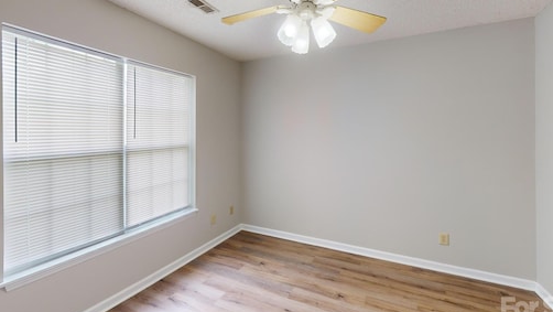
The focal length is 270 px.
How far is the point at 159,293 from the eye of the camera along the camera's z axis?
2341 mm

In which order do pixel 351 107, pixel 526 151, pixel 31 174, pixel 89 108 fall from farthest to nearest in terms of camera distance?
pixel 351 107 > pixel 526 151 > pixel 89 108 > pixel 31 174

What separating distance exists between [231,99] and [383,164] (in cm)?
217

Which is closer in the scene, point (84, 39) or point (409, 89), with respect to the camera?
point (84, 39)

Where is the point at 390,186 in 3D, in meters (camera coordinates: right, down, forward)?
(1.28, 0.35, 3.13)

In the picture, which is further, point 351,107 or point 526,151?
point 351,107

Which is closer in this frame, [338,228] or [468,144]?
[468,144]

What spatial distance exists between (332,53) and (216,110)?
63.4 inches

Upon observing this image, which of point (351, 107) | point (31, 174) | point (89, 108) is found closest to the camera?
point (31, 174)

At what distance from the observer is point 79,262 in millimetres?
1923

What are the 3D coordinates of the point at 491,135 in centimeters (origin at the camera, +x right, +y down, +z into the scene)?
(205, -20, 271)

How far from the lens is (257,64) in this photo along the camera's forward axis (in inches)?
152

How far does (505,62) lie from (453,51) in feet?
1.43

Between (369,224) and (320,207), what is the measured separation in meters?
0.62

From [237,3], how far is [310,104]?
163 centimetres

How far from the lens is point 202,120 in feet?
10.7

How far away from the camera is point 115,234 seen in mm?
2283

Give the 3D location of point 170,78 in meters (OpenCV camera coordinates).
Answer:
(-1.14, -0.82, 2.85)

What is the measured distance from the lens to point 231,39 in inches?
119

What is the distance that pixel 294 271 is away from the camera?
2.84 meters

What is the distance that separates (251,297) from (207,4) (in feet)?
8.23

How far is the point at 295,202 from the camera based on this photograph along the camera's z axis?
368 cm

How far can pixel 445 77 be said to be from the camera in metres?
2.87
